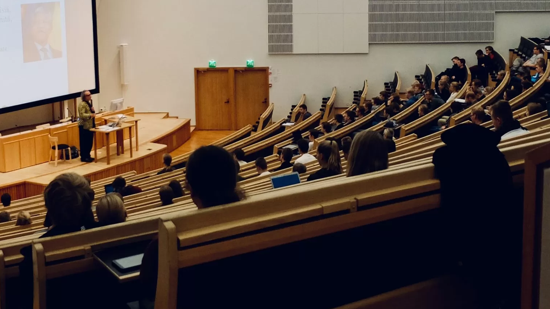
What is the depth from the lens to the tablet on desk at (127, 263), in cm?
267.2
